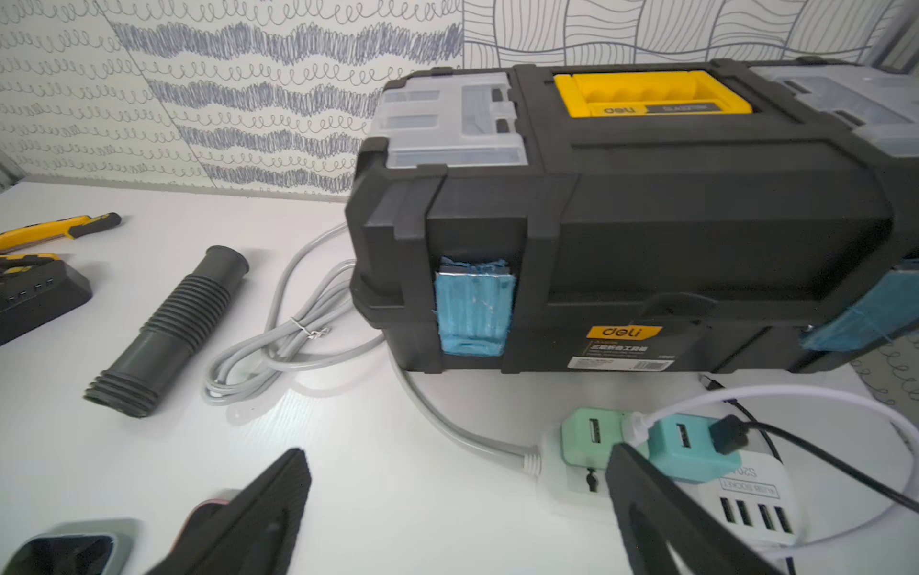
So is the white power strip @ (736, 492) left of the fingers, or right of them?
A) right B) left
A
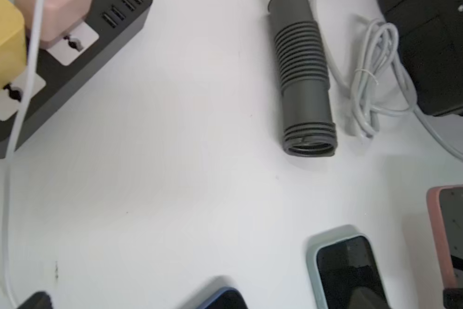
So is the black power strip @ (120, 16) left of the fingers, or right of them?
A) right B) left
B
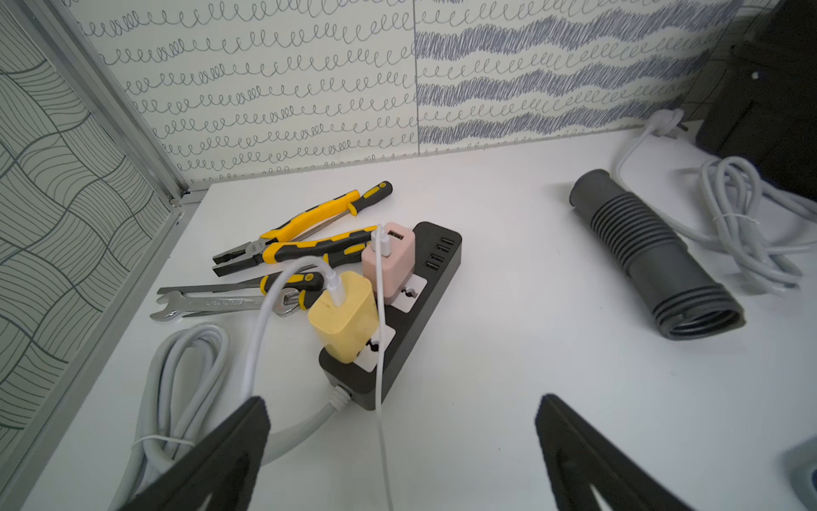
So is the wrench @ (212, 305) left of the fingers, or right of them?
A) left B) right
A
